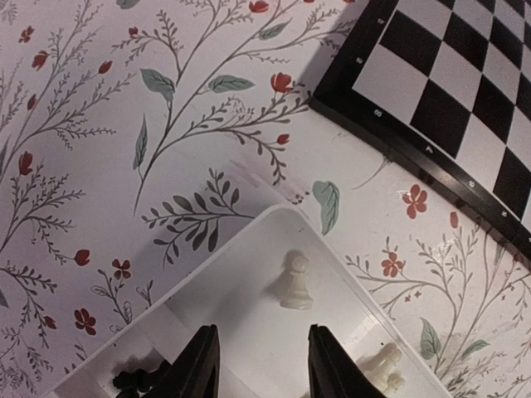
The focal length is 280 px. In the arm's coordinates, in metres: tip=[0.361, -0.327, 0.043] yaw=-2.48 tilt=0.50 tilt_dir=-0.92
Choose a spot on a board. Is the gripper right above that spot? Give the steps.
Board: at (428, 79)
Where the gripper would land: (263, 305)
Offset right in the image ≈ 0.086 m
Offset up in the image ≈ 0.113 m
Image right, in the arm's axes = (cos(yaw), sin(yaw)) = (cos(-2.48), sin(-2.48)) = (-0.789, -0.614)
Image up, in the arm's axes = (-sin(yaw), cos(yaw)) = (0.614, -0.789)
Move = offset right × image right + offset up × image up = 0.086 × (-0.789, -0.614) + 0.113 × (0.614, -0.789) = (0.002, -0.142) m
Goal = tip + move = (0.361, -0.327) + (0.002, -0.142) = (0.363, -0.469) m
Distance to move = √(0.002² + (-0.142)²) = 0.142 m
Lined up (within 0.02 m)? 0.142 ≥ 0.02, so no
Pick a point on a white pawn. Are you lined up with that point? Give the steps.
White pawn: at (297, 298)
Where the gripper would land: (263, 305)
Offset right in the image ≈ 0.017 m
Offset up in the image ≈ 0.003 m
Image right, in the arm's axes = (cos(yaw), sin(yaw)) = (cos(-2.48), sin(-2.48)) = (-0.789, -0.614)
Image up, in the arm's axes = (-sin(yaw), cos(yaw)) = (0.614, -0.789)
Move = offset right × image right + offset up × image up = 0.017 × (-0.789, -0.614) + 0.003 × (0.614, -0.789) = (-0.012, -0.013) m
Goal = tip + move = (0.361, -0.327) + (-0.012, -0.013) = (0.349, -0.340) m
Distance to move = √((-0.012)² + (-0.013)²) = 0.018 m
Lined up (within 0.02 m)? 0.018 < 0.02, so yes
